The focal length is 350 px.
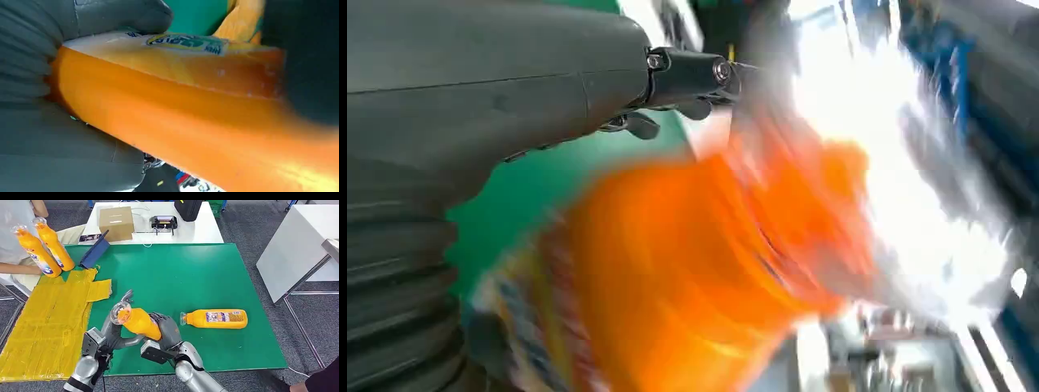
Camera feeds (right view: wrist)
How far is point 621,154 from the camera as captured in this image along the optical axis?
1.902ft
